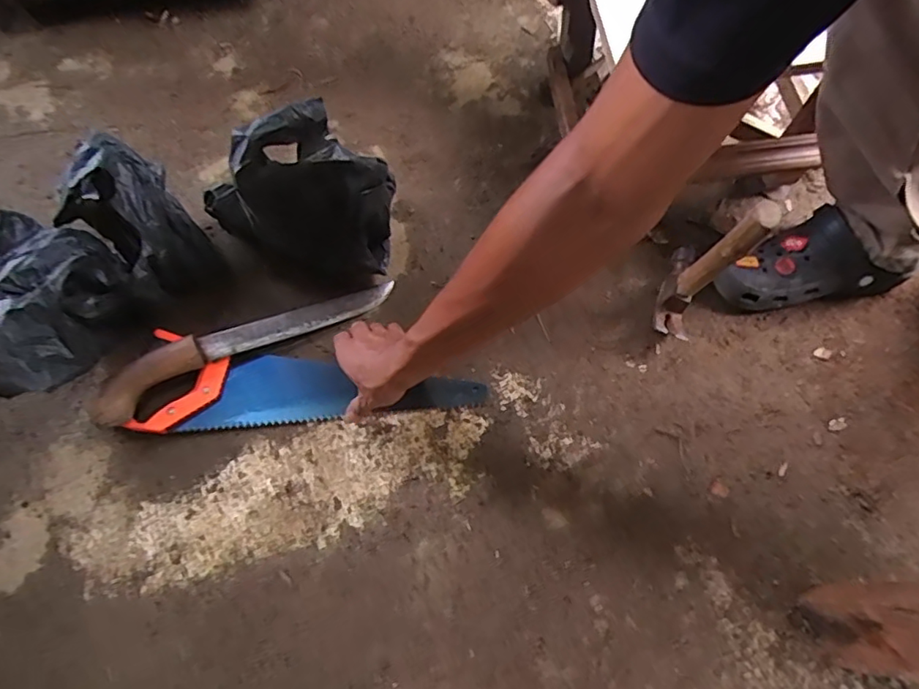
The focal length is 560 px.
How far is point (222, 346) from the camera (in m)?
0.631
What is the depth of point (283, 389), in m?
0.643
